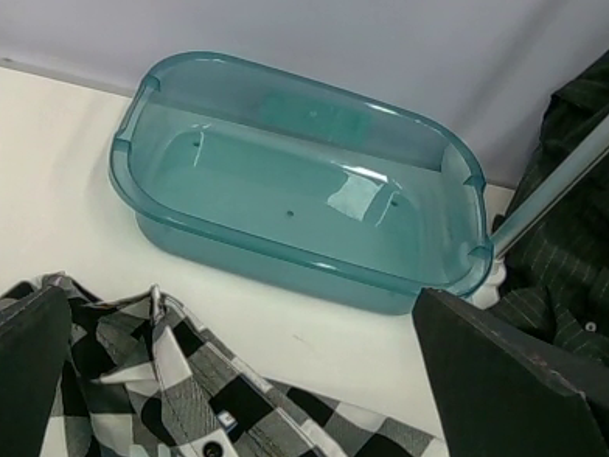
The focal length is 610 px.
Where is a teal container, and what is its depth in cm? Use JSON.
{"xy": [278, 177], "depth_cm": 68.3}
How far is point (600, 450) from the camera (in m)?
0.07
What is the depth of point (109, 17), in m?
0.66
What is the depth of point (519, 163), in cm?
77.3
